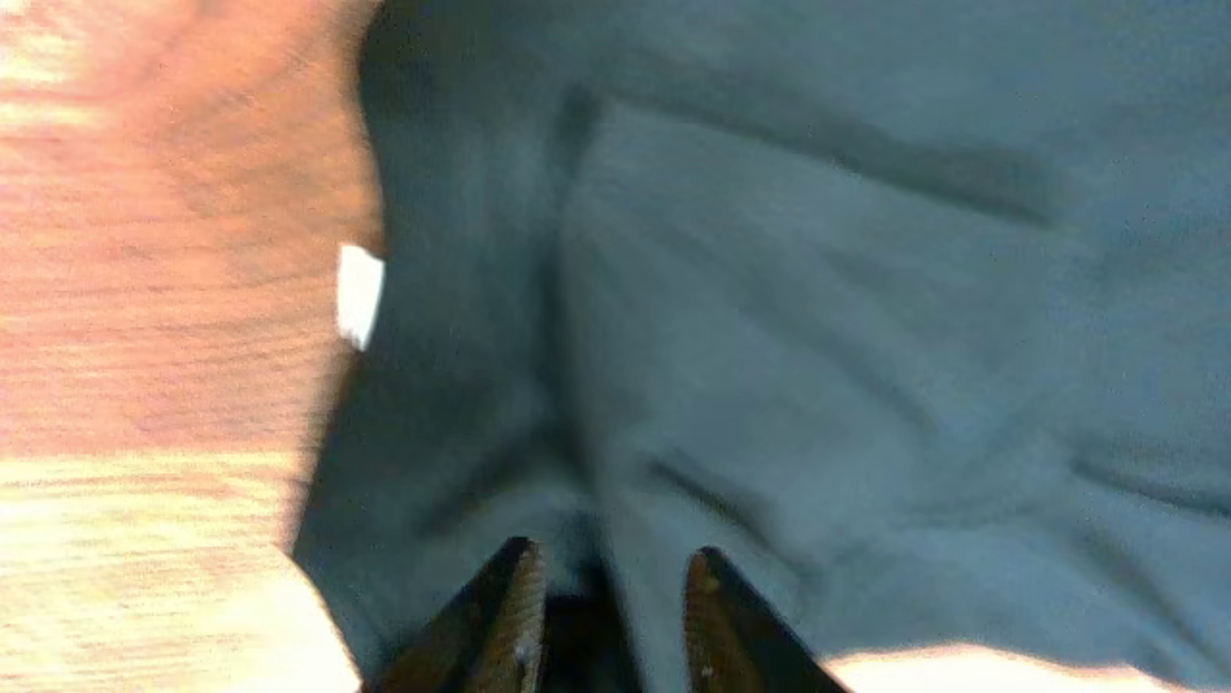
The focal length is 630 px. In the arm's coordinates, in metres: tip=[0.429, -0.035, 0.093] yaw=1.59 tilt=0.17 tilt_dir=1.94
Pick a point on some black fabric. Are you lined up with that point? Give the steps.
Black fabric: at (804, 326)
Going straight down, the gripper lands at: (561, 337)
Error right in the image ≈ 0.075 m
Error up in the image ≈ 0.000 m
Image right, in the arm's axes = (cos(yaw), sin(yaw)) = (cos(1.59), sin(1.59)) = (-0.019, 1.000)
Image up, in the arm's axes = (-sin(yaw), cos(yaw)) = (-1.000, -0.019)
Move = error right × image right + error up × image up = 0.075 × (-0.019, 1.000) + 0.000 × (-1.000, -0.019) = (-0.001, 0.075) m
Target = tip + move = (0.429, -0.035) + (-0.001, 0.075) = (0.428, 0.040) m
Distance to move = √((-0.001)² + 0.075²) = 0.075 m
Lined up (within 0.02 m)? 0.075 ≥ 0.02, so no
